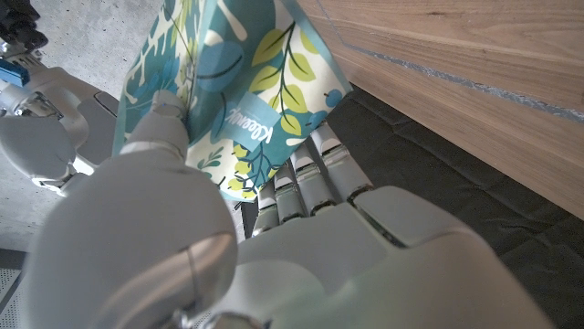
How far does the spot at pixel (144, 32) lie from the point of view of this shot?

68 centimetres

In this picture, how far from the camera is the spot at pixel (44, 150)?

18 centimetres

Say the depth of the spot at pixel (428, 111).

51 centimetres

Now find how far the spot at pixel (144, 32) is from the spot at pixel (428, 111).

89 centimetres

